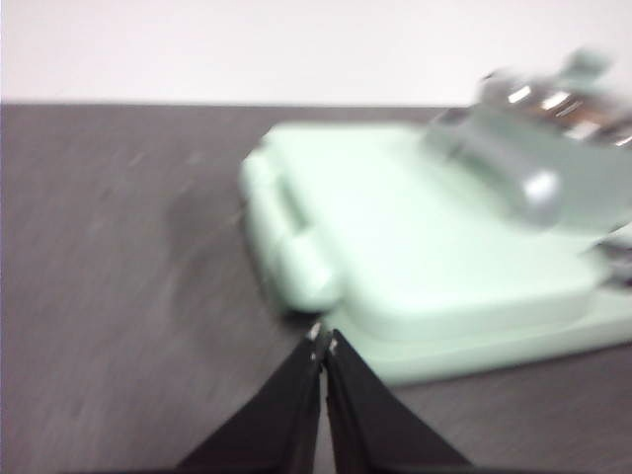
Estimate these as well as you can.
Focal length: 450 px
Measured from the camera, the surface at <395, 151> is 15.2 in away.
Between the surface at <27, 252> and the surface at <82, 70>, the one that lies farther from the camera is the surface at <82, 70>.
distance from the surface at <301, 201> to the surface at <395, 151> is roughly 4.8 in
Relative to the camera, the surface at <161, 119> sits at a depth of 23.8 in.
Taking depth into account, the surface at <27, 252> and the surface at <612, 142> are 17.7 in apart.
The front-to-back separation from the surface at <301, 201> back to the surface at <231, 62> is 14.4 in.
